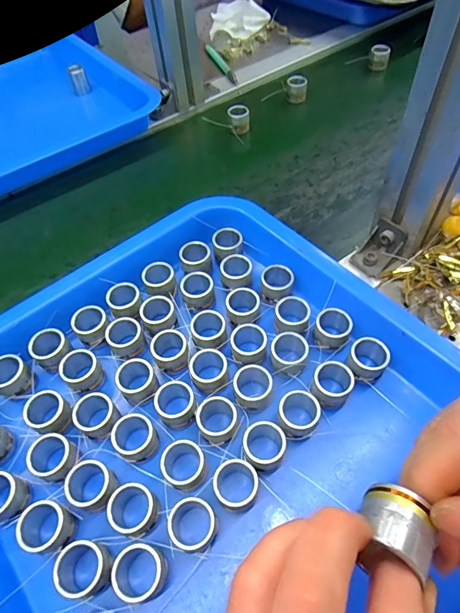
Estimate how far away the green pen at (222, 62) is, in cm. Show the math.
Edge pixels: (205, 45), (237, 84)
True span across the view ≈ 7.2 cm
Span in pixels = sqrt((237 - 205)^2 + (84 - 45)^2) = 50 px
Focal length ≈ 400 px
Depth = focal length * true span / span in pixels = 400 * 7.2 / 50 = 57.6 cm
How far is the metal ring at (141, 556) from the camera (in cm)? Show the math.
Edge pixels: (139, 542), (139, 604)
True span across the view ≈ 3.2 cm
Span in pixels = 604 - 542 = 62 px
Depth = focal length * true span / span in pixels = 400 * 3.2 / 62 = 20.6 cm
